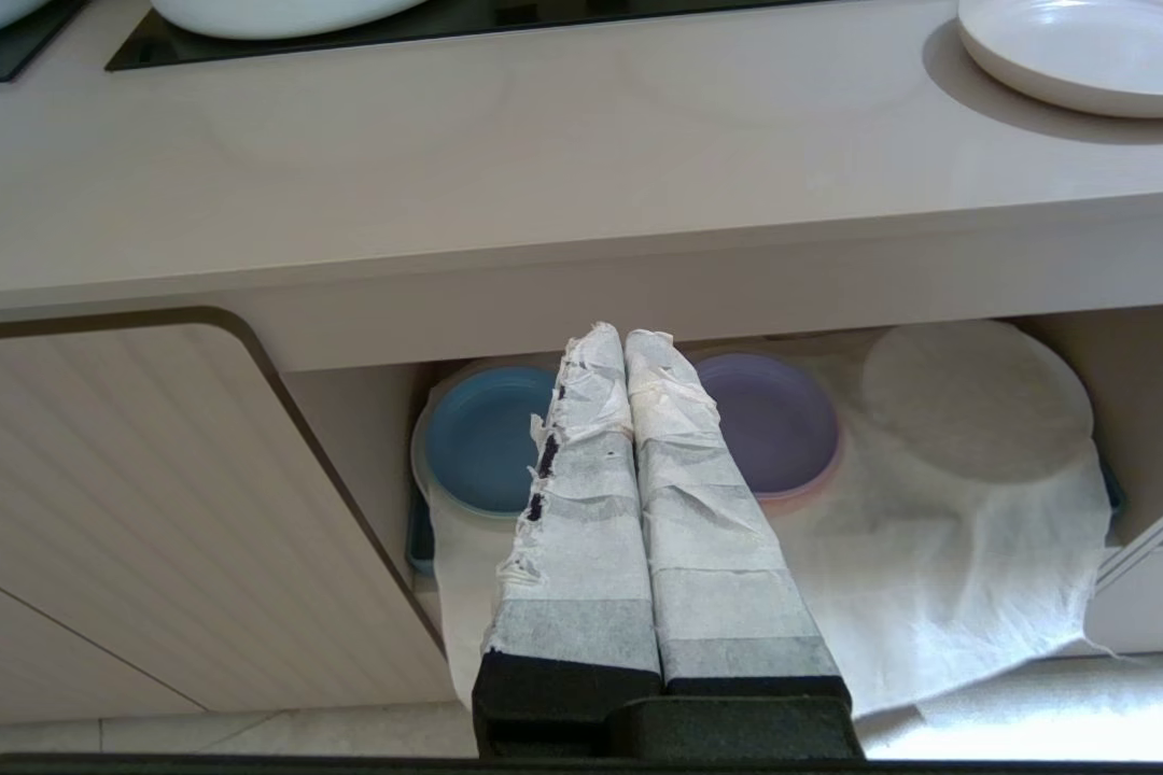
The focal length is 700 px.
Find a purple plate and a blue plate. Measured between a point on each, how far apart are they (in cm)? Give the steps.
Purple plate: at (781, 432), depth ≈ 81.0 cm
Blue plate: at (479, 445), depth ≈ 82.8 cm
Gap in the image plane ≈ 35.1 cm
Depth gap = 82.8 - 81.0 = 1.8 cm
Straight-line distance = sqrt(gap in the image plane^2 + depth gap^2) = sqrt(35.1^2 + 1.8^2) = 35.1 cm
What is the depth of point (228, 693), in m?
1.003
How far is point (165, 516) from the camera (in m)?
0.608
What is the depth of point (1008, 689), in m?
1.055
